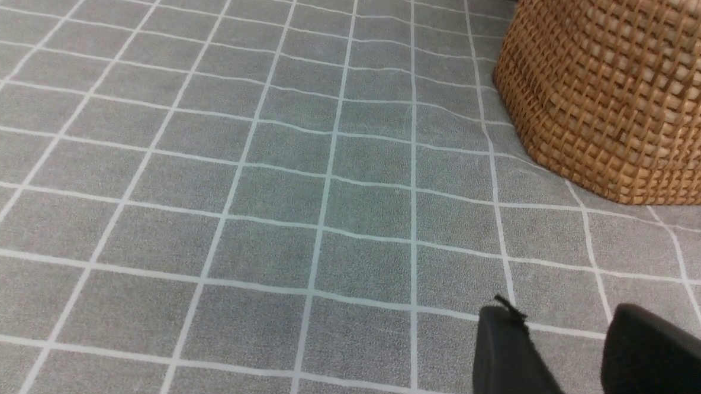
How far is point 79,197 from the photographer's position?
0.789ft

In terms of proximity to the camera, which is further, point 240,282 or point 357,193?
point 357,193

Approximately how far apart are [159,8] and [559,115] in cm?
27.0

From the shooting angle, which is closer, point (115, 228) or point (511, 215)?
point (115, 228)

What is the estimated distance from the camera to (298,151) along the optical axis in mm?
287

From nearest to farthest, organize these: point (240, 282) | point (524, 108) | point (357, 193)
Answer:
point (240, 282) → point (357, 193) → point (524, 108)

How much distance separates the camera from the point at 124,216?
236mm

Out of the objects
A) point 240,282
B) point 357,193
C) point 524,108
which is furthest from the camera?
point 524,108

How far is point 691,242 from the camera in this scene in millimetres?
290

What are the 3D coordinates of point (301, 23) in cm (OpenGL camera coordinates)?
(-3.6, 12.6, -39.1)

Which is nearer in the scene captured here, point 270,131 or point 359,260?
point 359,260

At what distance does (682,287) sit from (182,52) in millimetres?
310

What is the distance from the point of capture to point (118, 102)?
0.959 feet

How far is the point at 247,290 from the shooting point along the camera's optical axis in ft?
0.716

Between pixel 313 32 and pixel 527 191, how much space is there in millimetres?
190

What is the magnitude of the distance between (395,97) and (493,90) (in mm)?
75

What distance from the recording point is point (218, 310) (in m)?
0.209

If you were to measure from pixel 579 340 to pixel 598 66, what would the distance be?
5.53 inches

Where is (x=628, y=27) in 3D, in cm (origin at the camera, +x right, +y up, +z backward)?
(13.5, 8.2, -26.1)

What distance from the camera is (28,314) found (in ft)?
0.644

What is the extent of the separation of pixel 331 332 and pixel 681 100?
0.669ft

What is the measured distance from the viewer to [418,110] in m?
0.334

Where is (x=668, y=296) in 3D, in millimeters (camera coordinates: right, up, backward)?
(154, -48, -257)
